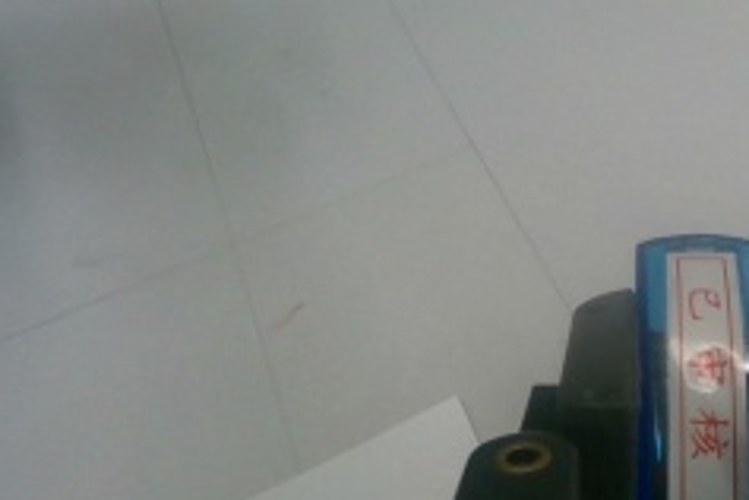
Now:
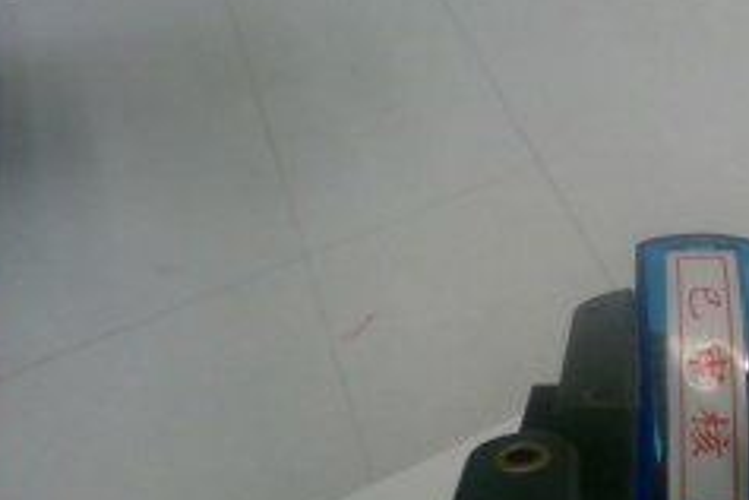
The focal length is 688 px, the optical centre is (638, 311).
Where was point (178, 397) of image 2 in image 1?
[103, 390]
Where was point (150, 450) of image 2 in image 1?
[72, 446]
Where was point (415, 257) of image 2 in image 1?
[347, 245]
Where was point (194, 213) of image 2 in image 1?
[120, 203]
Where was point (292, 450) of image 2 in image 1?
[219, 442]
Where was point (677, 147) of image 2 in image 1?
[613, 129]
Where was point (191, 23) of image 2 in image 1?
[117, 6]
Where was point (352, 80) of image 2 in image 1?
[285, 64]
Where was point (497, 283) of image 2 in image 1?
[429, 269]
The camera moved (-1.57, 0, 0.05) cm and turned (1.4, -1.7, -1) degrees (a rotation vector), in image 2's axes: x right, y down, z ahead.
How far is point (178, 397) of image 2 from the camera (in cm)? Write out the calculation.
Same point in image 1: (103, 390)
Lens distortion: small
Without the rotation = (103, 390) rotated by (-1.4, 1.7, 1) degrees = (132, 396)
Disparity in x = 132 - 178 = -46 px
Pixels from centre = 132 - 638 = -506 px
Depth = (focal length × move right - pixels from centre × move ahead) / disparity = (688 × (-1.57) - (-506) × 0.05) / (-46) = (-1080.16 - (-25.3)) / (-46) = -1054.86 / (-46) = 22.9 cm
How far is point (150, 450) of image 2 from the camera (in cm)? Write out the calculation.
Same point in image 1: (72, 446)
Lens distortion: small
Without the rotation = (72, 446) rotated by (-1.4, 1.7, 1) degrees = (100, 451)
Disparity in x = 100 - 150 = -50 px
Pixels from centre = 100 - 638 = -538 px
Depth = (focal length × move right - pixels from centre × move ahead) / disparity = (688 × (-1.57) - (-538) × 0.05) / (-50) = (-1080.16 - (-26.9)) / (-50) = -1053.26 / (-50) = 21.1 cm
